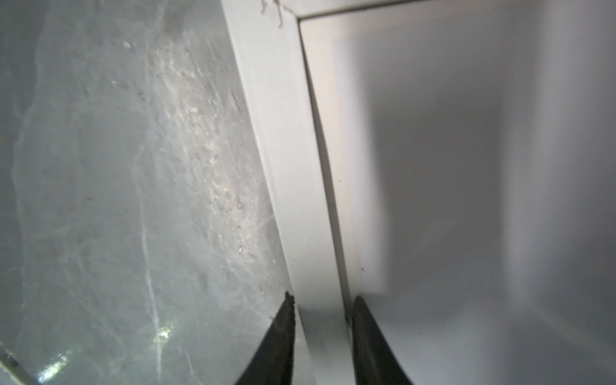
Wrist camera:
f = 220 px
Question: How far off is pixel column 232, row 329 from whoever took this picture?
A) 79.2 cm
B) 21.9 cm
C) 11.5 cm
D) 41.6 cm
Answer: C

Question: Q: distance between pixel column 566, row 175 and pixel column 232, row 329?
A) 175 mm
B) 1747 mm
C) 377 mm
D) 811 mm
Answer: A

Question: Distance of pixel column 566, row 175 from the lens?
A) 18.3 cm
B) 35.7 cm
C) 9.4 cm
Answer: C

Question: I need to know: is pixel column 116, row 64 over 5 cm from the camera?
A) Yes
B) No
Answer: A

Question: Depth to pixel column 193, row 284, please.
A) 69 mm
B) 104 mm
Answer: B

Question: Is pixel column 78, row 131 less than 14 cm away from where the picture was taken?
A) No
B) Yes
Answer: B

